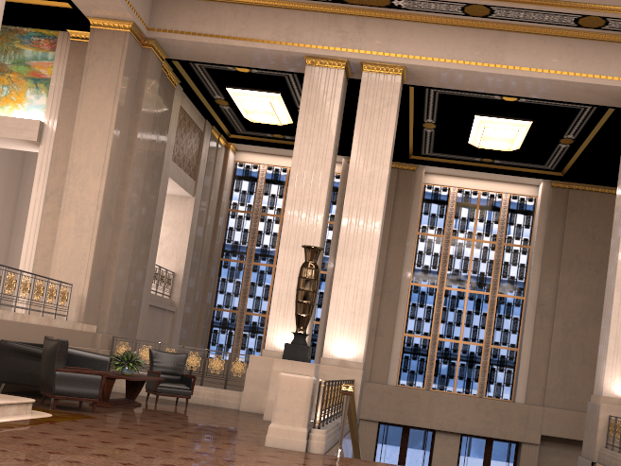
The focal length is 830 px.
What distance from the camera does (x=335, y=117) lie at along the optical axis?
1494 cm

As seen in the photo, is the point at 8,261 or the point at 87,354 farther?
the point at 8,261

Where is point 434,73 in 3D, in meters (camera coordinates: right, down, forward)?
(2.21, -2.82, 15.02)

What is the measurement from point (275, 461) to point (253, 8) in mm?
9794

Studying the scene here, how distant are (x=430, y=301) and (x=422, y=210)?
2.40 meters

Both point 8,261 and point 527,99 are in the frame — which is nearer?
point 527,99

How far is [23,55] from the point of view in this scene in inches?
625

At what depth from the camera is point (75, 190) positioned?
1451cm

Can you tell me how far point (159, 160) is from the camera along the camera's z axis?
56.1ft

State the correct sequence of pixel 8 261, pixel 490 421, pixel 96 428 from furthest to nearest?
pixel 8 261, pixel 490 421, pixel 96 428

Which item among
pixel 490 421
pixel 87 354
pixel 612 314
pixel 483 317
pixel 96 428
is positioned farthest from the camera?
pixel 483 317

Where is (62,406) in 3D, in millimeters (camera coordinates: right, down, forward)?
(-3064, 2156, 10292)

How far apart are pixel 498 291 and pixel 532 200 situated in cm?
254

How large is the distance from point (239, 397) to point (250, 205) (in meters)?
9.04

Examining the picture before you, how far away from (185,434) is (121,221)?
6815 millimetres

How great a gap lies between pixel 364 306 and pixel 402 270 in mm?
6961

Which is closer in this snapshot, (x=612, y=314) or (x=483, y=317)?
(x=612, y=314)

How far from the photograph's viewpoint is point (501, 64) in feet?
47.8

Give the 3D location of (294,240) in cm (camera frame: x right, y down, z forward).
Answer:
(-28, 14, 1464)

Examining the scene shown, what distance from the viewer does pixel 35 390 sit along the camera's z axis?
40.2ft

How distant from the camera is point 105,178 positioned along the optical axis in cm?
1450

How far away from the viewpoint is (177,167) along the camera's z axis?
729 inches

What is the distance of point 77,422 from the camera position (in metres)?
8.70
